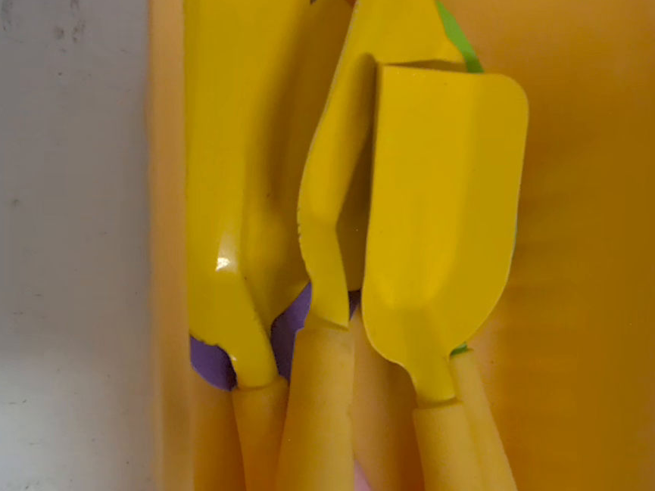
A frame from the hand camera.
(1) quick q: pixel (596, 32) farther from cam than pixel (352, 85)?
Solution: Yes
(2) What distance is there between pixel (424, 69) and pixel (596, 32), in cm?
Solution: Roughly 7 centimeters
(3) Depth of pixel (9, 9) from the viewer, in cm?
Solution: Roughly 14 centimeters
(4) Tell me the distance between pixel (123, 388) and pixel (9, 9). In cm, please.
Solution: Roughly 10 centimeters
